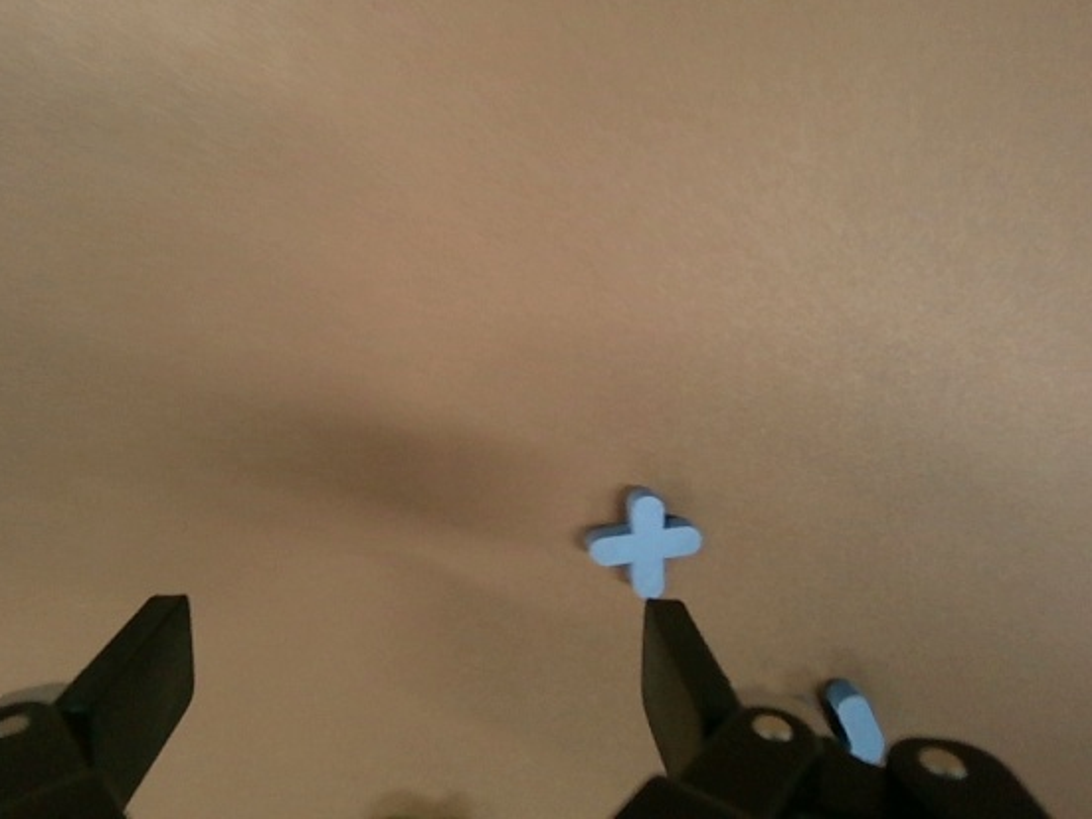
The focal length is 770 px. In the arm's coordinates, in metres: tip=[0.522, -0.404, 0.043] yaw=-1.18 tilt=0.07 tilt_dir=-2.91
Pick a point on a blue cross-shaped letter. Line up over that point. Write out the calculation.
Blue cross-shaped letter: pixel (653, 537)
Going straight down, the gripper lands at: (430, 545)
Gap right in the picture ≈ 0.060 m
Gap up in the picture ≈ 0.004 m
Picture right, in the arm's axes = (cos(yaw), sin(yaw)) = (cos(-1.18), sin(-1.18)) = (0.381, -0.925)
Picture up, in the arm's axes = (-sin(yaw), cos(yaw)) = (0.925, 0.381)
Move = gap right × picture right + gap up × picture up = 0.060 × (0.381, -0.925) + 0.004 × (0.925, 0.381) = (0.027, -0.054) m
Goal = tip + move = (0.522, -0.404) + (0.027, -0.054) = (0.549, -0.458) m
Distance to move = √(0.027² + (-0.054)²) = 0.060 m
Lined up already (within 0.02 m)? 0.060 ≥ 0.02, so no
